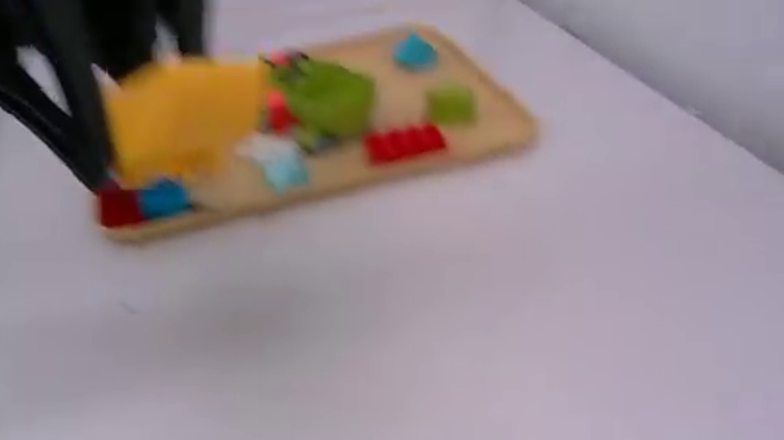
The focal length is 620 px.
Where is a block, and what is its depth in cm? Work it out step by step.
Position in the image: (452, 103)
Edge pixels: (426, 104), (475, 104)
Size in the image = 475 - 426 = 49 px
True size ≈ 4.2 cm
Depth = focal length * true size / size in the image = 620 * 4.2 / 49 = 53.1 cm
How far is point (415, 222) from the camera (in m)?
0.463
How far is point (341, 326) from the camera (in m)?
0.395
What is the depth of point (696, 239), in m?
0.413
